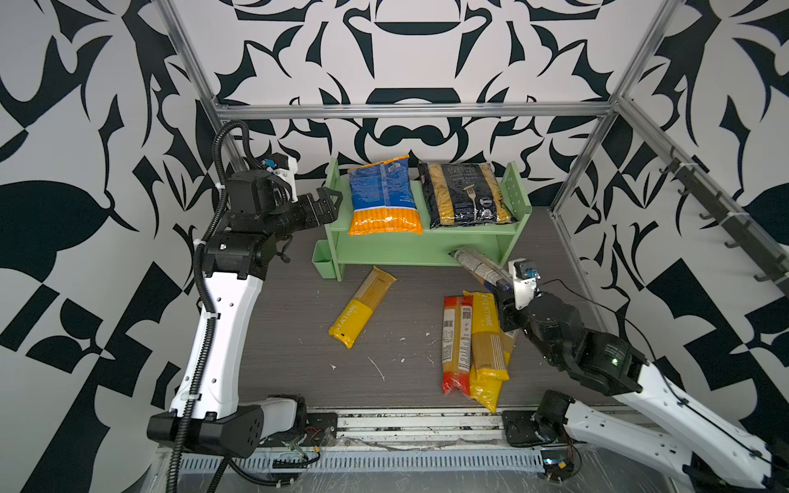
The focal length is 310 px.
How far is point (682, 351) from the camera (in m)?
0.72
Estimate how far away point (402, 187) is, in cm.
82.1
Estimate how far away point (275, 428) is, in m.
0.58
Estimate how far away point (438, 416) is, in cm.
78.2
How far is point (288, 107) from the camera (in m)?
0.96
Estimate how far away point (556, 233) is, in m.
1.19
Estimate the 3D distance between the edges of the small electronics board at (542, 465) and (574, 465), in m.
0.07
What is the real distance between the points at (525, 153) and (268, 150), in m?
0.90
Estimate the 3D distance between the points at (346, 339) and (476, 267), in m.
0.41
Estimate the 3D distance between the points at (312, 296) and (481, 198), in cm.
58.7
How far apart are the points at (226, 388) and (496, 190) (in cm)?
71.8
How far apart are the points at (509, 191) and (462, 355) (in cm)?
47.4
